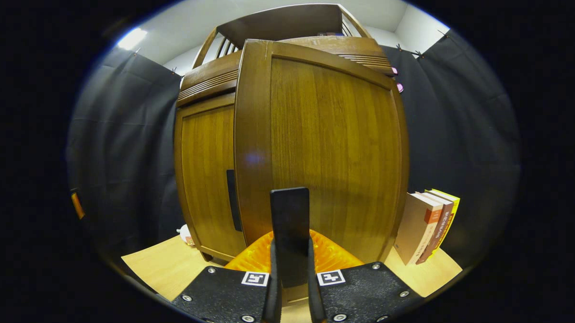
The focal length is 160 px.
Measure how far the spot at [242, 72] and the spot at [309, 84] are from each other. Measure in m. Number only. -> 0.080
Can you measure the spot at [389, 148] to the spot at [288, 46] in m? Number only. -> 0.233
Find how much deeper the spot at [194, 122] is than the spot at [389, 148] in this image. Measure in m. Number only. -> 0.128
the spot at [242, 72] vs the spot at [344, 174], which is further away -> spot at [344, 174]
